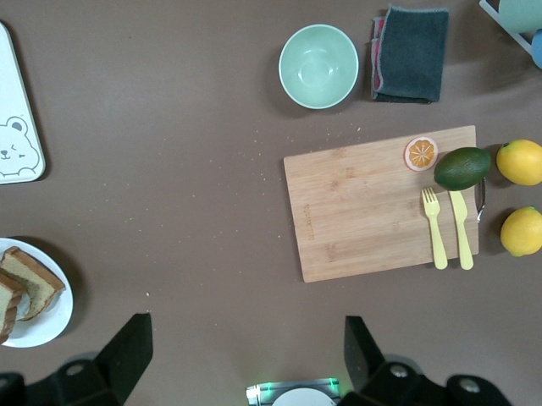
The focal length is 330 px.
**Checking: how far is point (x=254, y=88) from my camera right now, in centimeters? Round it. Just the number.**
55

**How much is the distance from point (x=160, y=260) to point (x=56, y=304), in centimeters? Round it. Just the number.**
22

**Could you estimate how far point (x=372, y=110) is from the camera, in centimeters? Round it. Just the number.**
56

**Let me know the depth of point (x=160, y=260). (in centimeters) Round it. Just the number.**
63

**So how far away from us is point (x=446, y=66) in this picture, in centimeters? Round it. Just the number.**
54

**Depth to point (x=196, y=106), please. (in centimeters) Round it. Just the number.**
56

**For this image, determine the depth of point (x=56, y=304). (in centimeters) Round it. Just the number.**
63

